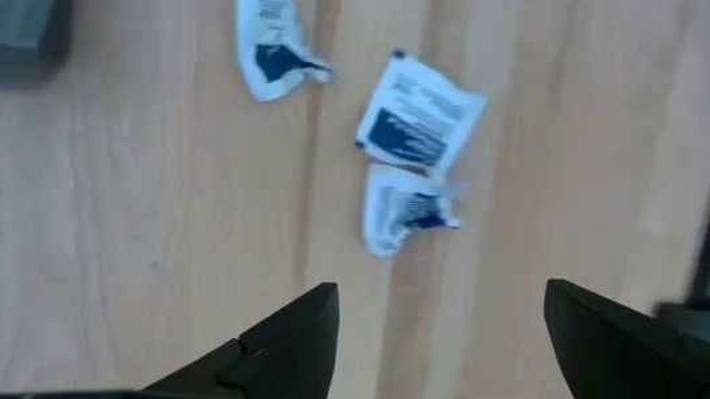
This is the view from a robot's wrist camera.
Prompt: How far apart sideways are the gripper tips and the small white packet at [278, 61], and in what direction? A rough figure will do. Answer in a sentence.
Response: Measured sideways from the fingers, the position of the small white packet at [278, 61] is 0.06 meters left.

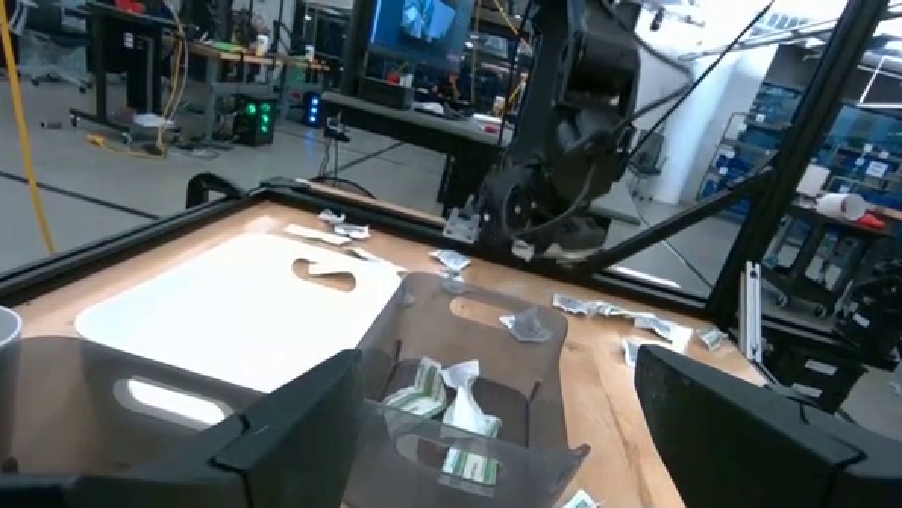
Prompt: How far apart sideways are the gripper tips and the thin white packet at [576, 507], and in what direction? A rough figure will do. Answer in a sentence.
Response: Measured sideways from the fingers, the position of the thin white packet at [576, 507] is 0.07 meters right.

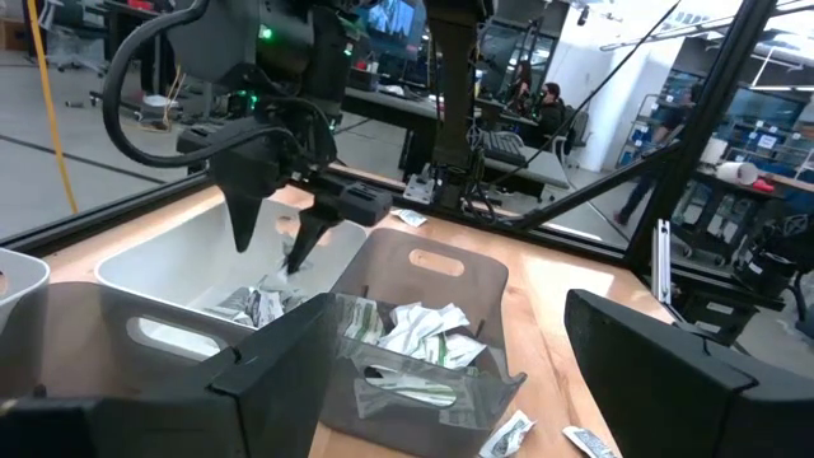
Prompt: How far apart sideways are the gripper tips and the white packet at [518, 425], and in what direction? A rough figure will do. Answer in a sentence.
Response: Measured sideways from the fingers, the position of the white packet at [518, 425] is 0.07 meters right.

